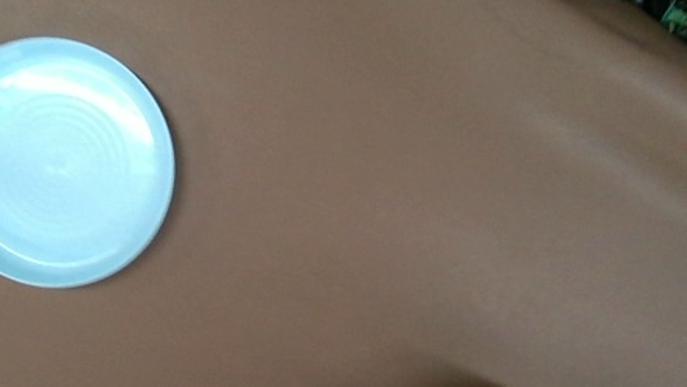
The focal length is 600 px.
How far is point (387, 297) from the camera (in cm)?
48.7
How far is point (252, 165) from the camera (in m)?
0.473
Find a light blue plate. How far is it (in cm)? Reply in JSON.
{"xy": [52, 153], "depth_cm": 46.3}
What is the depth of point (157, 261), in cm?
48.1
